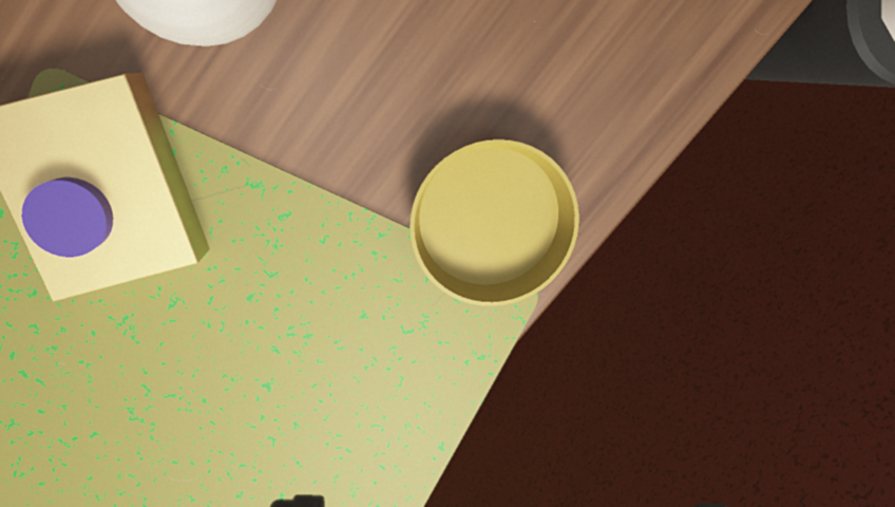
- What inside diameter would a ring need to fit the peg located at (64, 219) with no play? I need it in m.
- About 0.032 m.
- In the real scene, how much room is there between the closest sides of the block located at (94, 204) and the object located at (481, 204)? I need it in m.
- About 0.094 m.
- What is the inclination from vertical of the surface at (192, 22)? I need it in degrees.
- About 40°.
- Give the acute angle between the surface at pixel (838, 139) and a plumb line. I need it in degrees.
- About 0°.
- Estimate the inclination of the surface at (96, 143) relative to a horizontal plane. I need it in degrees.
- About 0°.
